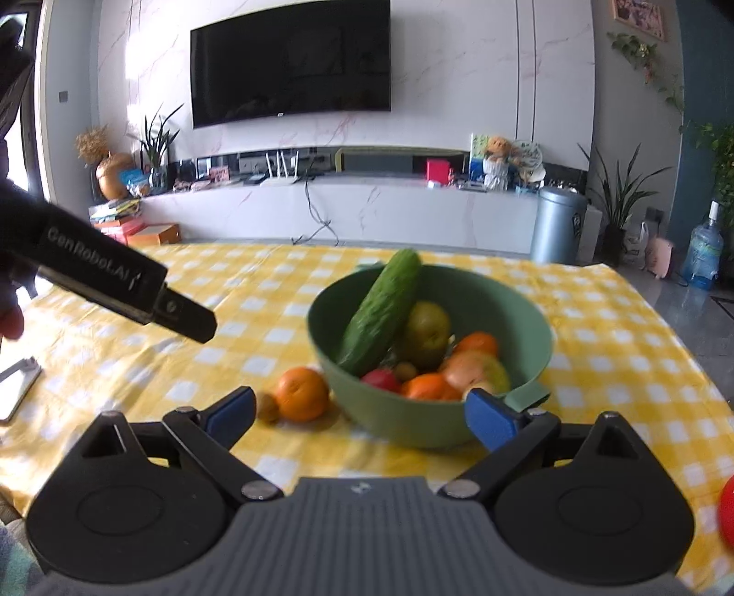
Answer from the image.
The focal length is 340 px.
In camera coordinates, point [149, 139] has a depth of 1.76 m.
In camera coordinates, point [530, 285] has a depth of 0.49 m.
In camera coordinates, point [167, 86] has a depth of 1.65 m.
